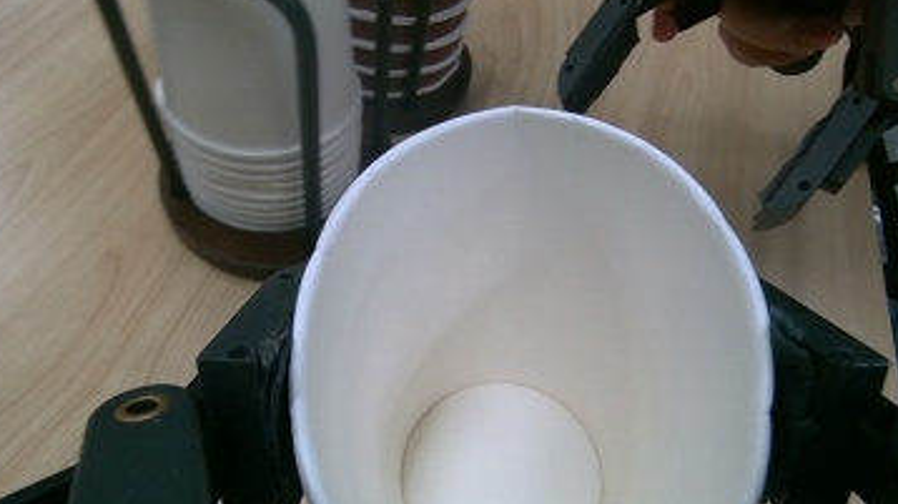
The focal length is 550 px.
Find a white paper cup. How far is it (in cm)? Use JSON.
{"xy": [525, 352], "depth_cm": 12.3}
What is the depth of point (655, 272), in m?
0.088
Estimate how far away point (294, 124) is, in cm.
18.8
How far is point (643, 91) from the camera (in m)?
0.344
